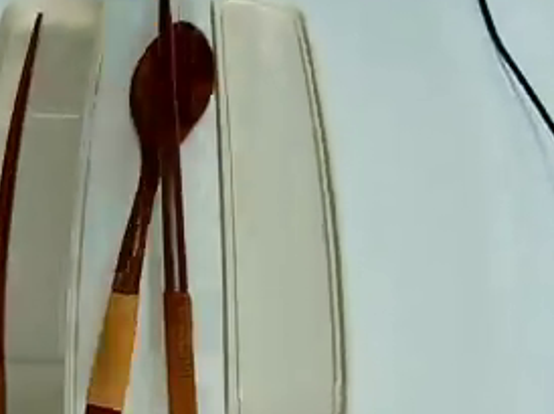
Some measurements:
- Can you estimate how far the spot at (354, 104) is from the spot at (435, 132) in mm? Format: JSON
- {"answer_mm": 61}
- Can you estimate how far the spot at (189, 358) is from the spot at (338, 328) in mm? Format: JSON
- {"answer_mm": 89}
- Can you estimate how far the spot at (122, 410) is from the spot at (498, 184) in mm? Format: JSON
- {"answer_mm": 267}
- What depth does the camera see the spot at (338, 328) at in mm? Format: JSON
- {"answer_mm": 193}
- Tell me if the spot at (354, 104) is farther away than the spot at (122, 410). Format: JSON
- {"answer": true}
